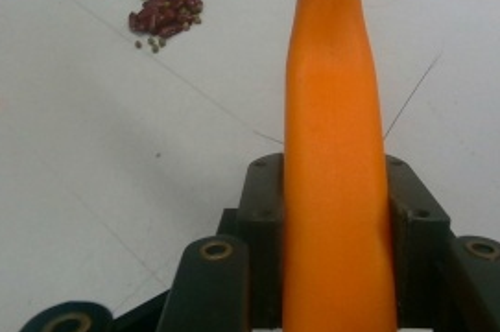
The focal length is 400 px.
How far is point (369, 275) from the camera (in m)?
0.077
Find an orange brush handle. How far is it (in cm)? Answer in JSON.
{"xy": [340, 297], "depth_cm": 7.5}
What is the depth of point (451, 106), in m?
0.248
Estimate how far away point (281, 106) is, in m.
0.244
